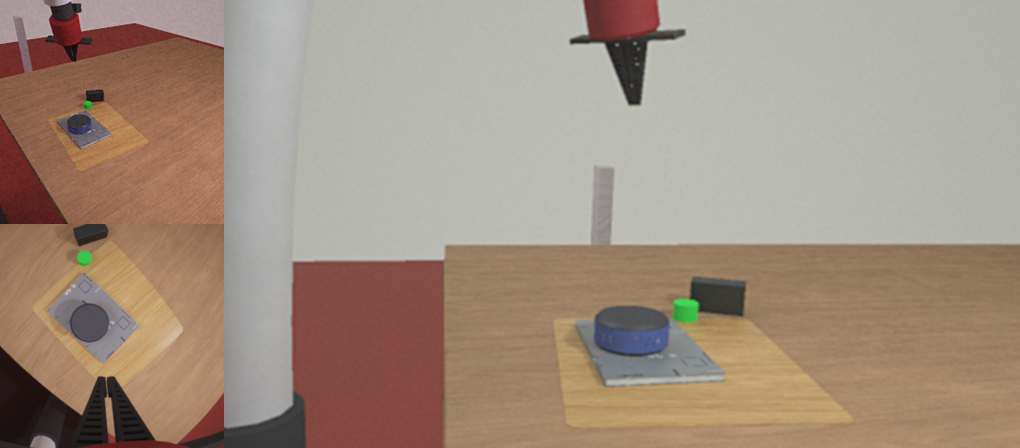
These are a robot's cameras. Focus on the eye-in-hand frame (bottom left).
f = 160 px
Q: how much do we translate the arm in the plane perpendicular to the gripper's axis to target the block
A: The gripper is lined up with the block once it moves 15 mm to the left and 159 mm up.
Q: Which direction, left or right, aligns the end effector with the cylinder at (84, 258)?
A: Relative to the gripper, the cylinder at (84, 258) is on the left.
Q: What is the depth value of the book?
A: The camera is separated from the book by 379 mm.
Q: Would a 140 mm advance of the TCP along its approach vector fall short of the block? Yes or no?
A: Yes
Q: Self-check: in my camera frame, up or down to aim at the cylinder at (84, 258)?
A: In the wrist camera frame, the gripper points at the cylinder at (84, 258) by going up.
